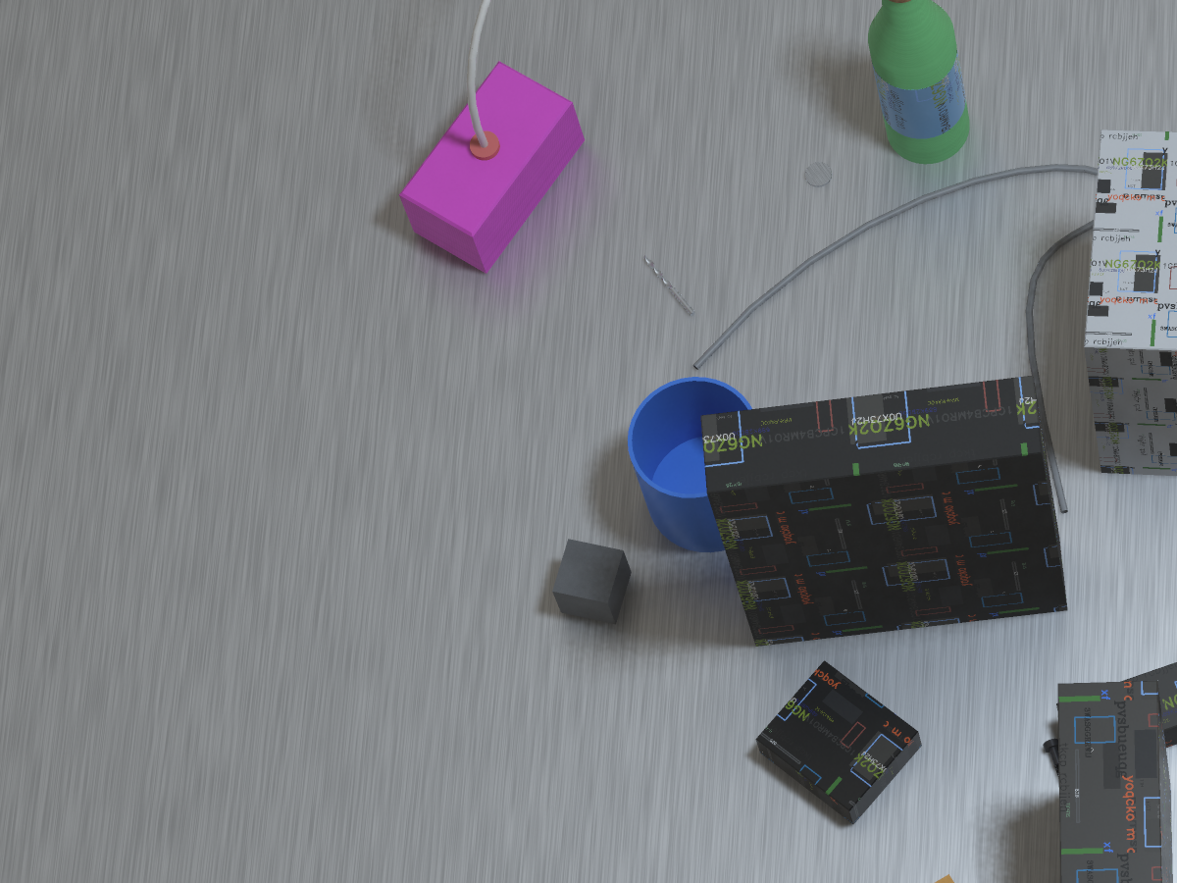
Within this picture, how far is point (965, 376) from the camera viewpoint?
11.698 ft

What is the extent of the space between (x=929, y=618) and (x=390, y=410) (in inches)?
16.66

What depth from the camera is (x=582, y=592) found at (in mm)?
3499

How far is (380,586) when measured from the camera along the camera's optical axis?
11.702ft

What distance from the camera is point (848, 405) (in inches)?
128.73

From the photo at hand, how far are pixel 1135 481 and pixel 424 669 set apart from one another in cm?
50.9

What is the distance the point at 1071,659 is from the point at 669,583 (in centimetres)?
28.5

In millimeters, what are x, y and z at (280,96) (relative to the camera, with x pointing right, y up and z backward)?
(-226, 253, -3735)

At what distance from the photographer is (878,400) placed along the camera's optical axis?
3.268 meters

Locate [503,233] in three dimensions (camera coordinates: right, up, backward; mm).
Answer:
(-61, 149, -3639)

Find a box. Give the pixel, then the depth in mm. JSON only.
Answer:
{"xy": [887, 510], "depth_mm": 3305}

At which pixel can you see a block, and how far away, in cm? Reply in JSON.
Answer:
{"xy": [591, 581], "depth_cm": 350.1}

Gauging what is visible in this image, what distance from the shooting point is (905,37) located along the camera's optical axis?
3.486 m

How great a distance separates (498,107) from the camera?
3632 millimetres

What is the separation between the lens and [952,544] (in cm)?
336.3

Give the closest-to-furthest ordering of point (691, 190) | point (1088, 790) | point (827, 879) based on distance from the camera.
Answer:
1. point (1088, 790)
2. point (827, 879)
3. point (691, 190)

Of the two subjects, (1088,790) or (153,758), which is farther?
(153,758)

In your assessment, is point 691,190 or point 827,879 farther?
point 691,190

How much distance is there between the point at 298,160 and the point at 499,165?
178mm
